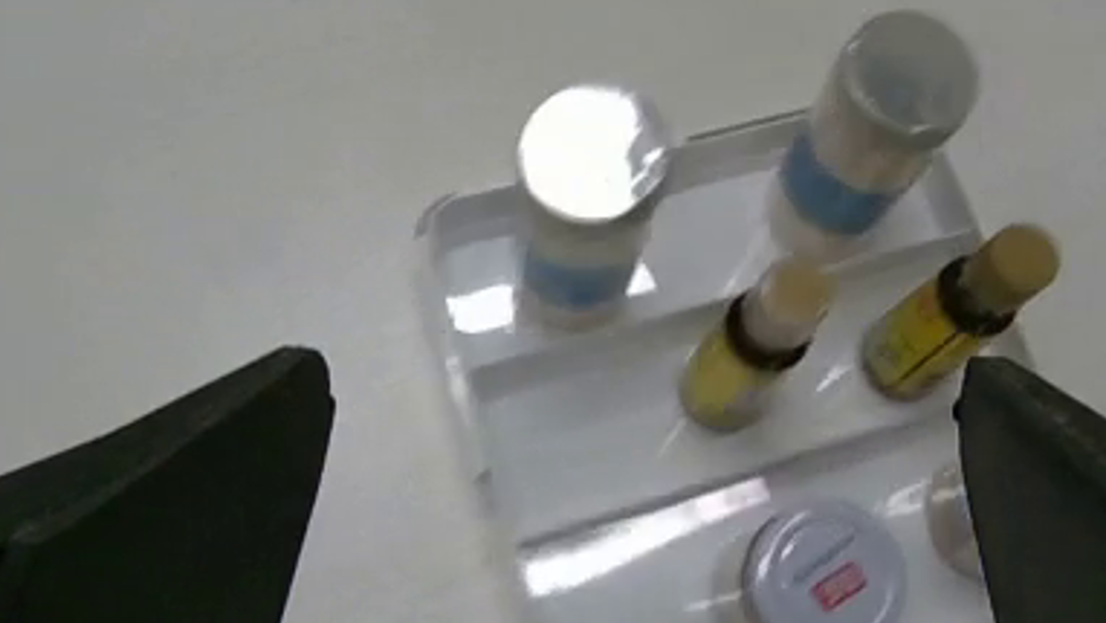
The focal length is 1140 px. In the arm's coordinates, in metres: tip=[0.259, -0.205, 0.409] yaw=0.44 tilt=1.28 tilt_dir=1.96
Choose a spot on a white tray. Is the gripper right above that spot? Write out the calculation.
White tray: pixel (621, 502)
Going straight down, the gripper lands at: (535, 620)
Gap right in the image ≈ 0.037 m
Gap up in the image ≈ 0.053 m
Image right, in the arm's axes = (cos(yaw), sin(yaw)) = (cos(0.44), sin(0.44)) = (0.905, 0.426)
Image up, in the arm's axes = (-sin(yaw), cos(yaw)) = (-0.426, 0.905)
Move = gap right · image right + gap up · image up = 0.037 · (0.905, 0.426) + 0.053 · (-0.426, 0.905) = (0.011, 0.064) m
Target = tip + move = (0.259, -0.205) + (0.011, 0.064) = (0.270, -0.141) m
Length of the move = √(0.011² + 0.064²) = 0.065 m
Lined up (within 0.02 m)? 0.065 ≥ 0.02, so no
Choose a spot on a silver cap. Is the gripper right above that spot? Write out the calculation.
Silver cap: pixel (594, 152)
Going straight down, the gripper lands at: (535, 620)
Gap right in the image ≈ 0.009 m
Gap up in the image ≈ 0.156 m
Image right, in the arm's axes = (cos(yaw), sin(yaw)) = (cos(0.44), sin(0.44)) = (0.905, 0.426)
Image up, in the arm's axes = (-sin(yaw), cos(yaw)) = (-0.426, 0.905)
Move = gap right · image right + gap up · image up = 0.009 · (0.905, 0.426) + 0.156 · (-0.426, 0.905) = (-0.058, 0.145) m
Target = tip + move = (0.259, -0.205) + (-0.058, 0.145) = (0.201, -0.060) m
Length of the move = √((-0.058)² + 0.145²) = 0.156 m
Lined up (within 0.02 m)? 0.156 ≥ 0.02, so no
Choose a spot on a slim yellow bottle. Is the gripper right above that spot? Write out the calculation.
Slim yellow bottle: pixel (948, 320)
Going straight down, the gripper lands at: (535, 620)
Gap right in the image ≈ 0.164 m
Gap up in the image ≈ 0.115 m
Image right, in the arm's axes = (cos(yaw), sin(yaw)) = (cos(0.44), sin(0.44)) = (0.905, 0.426)
Image up, in the arm's axes = (-sin(yaw), cos(yaw)) = (-0.426, 0.905)
Move = gap right · image right + gap up · image up = 0.164 · (0.905, 0.426) + 0.115 · (-0.426, 0.905) = (0.099, 0.174) m
Target = tip + move = (0.259, -0.205) + (0.099, 0.174) = (0.358, -0.031) m
Length of the move = √(0.099² + 0.174²) = 0.200 m
Lined up (within 0.02 m)? 0.200 ≥ 0.02, so no
